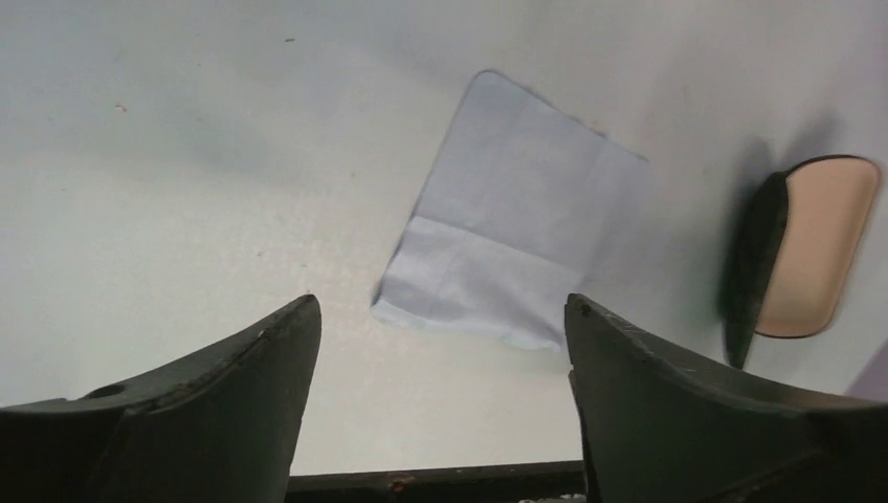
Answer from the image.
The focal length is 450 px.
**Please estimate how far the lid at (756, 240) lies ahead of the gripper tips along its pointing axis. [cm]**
Roughly 11.3cm.

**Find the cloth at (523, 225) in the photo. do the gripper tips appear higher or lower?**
Lower.

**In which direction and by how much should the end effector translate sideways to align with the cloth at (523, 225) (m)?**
0.043m right.

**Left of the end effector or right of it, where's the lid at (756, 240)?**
Right.

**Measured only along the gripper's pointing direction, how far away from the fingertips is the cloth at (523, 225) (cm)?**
Roughly 8.5cm.

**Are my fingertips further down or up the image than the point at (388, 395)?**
Up.

